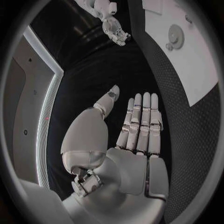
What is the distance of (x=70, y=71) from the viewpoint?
1290 millimetres

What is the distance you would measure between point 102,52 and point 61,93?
1.147 m

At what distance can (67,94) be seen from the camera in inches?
41.03

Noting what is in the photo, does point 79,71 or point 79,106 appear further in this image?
point 79,71

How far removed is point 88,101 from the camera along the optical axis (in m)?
0.837

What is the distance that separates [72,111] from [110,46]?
4.076 ft

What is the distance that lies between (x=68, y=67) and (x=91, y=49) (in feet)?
2.566

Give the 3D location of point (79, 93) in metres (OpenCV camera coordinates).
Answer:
(-0.561, -0.255, 0.947)

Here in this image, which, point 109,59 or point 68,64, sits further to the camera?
point 68,64

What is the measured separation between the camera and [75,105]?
2.937ft

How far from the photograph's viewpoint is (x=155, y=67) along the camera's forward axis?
0.255 metres

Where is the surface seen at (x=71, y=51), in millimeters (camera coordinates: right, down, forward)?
(-924, -1075, 972)

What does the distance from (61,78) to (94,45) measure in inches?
43.80

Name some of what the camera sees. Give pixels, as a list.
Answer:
- table (186, 135)

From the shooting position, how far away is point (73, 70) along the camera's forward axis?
1248 millimetres

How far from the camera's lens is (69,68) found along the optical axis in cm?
135.1

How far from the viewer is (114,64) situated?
2.971 feet

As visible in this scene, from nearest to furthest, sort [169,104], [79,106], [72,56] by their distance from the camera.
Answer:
[169,104] < [79,106] < [72,56]
